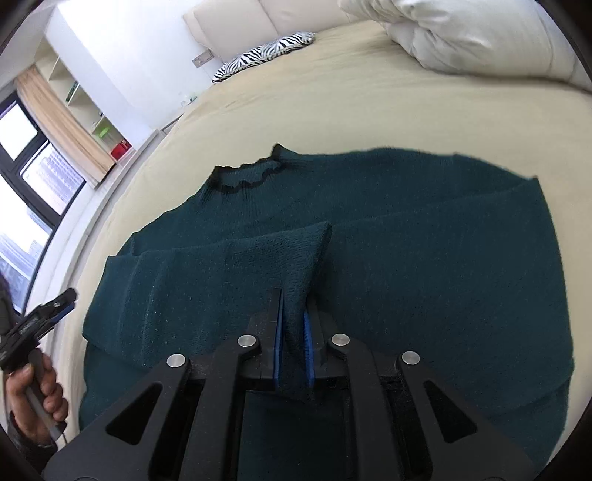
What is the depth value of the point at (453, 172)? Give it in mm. Close to 148 mm.
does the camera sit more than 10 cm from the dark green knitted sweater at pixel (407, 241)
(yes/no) yes
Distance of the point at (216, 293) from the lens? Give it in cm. Roughly 17.8 cm from the viewpoint.
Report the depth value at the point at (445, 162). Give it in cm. The point at (445, 162) sits about 15.6 cm away.
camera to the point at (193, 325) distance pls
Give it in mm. The point at (193, 325) sits about 169 mm away.
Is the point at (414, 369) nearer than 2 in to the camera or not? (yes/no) no
